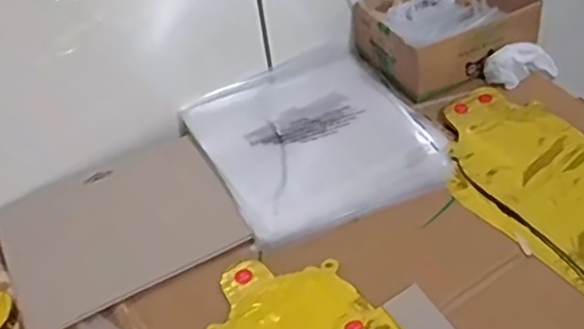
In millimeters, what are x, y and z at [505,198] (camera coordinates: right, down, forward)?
(207, 33, 628)

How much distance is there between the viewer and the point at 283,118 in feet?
2.42

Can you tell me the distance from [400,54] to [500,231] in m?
0.23

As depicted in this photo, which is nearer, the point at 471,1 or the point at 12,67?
the point at 12,67

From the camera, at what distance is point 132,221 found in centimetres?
65.7

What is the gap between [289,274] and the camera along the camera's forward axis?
587 mm

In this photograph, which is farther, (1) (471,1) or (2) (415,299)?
(1) (471,1)

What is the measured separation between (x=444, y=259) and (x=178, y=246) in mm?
241

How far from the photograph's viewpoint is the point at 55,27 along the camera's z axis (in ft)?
2.25

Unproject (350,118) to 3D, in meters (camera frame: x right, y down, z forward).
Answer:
(0.064, -0.050, 0.718)

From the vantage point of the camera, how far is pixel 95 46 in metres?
0.70

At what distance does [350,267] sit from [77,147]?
30.6 centimetres

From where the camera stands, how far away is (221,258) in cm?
61.3

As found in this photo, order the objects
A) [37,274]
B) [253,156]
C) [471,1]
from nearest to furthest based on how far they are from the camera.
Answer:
1. [37,274]
2. [253,156]
3. [471,1]

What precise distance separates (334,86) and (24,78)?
0.31 meters

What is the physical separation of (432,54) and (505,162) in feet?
0.47

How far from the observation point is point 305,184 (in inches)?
26.45

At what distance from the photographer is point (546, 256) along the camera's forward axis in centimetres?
57.6

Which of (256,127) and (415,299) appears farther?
(256,127)

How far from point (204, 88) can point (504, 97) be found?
1.084 feet

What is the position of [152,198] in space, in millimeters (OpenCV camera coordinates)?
(-131, 32, 675)

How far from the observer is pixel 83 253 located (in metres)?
0.63

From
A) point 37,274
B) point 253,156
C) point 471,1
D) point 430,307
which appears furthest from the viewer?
point 471,1
